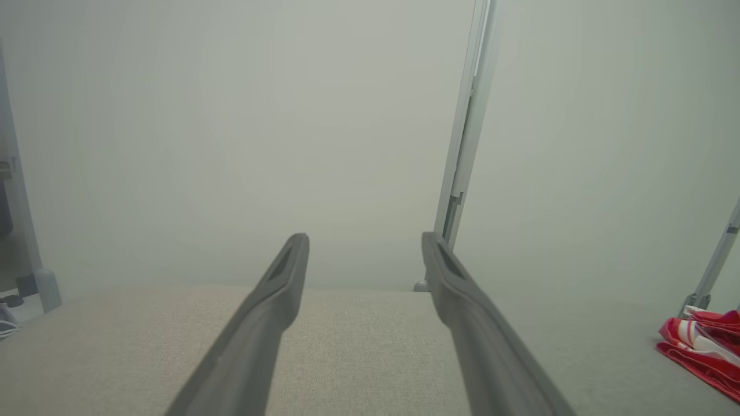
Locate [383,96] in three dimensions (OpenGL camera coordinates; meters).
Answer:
(0.032, 0.284, -0.645)

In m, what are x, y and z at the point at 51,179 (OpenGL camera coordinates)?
(-0.685, 0.088, -0.581)

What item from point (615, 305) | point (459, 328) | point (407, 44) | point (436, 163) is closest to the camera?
point (459, 328)

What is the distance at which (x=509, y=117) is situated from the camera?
2.277ft

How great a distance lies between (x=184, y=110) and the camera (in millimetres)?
590

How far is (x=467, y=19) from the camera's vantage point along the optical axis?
61.6 cm

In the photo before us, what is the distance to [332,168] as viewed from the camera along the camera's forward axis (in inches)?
26.52

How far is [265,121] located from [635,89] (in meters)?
0.92

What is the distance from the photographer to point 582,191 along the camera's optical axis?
770 millimetres

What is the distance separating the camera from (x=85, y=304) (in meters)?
0.37

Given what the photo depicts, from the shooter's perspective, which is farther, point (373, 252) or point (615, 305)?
point (373, 252)

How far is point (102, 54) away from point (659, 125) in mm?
1326

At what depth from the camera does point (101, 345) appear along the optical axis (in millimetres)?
298

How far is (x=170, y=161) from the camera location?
61.4cm

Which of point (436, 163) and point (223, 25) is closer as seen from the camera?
point (223, 25)

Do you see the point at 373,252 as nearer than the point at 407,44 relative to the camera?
No

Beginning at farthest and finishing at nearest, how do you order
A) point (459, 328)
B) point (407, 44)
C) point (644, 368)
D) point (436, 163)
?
point (436, 163) > point (407, 44) > point (644, 368) > point (459, 328)

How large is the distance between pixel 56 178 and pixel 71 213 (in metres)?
0.08

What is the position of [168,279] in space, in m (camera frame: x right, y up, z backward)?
(-0.490, -0.143, -0.685)

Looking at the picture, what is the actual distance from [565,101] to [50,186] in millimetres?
1205

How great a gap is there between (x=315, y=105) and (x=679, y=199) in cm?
107.6

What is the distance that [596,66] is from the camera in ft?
2.19

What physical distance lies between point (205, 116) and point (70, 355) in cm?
48.7
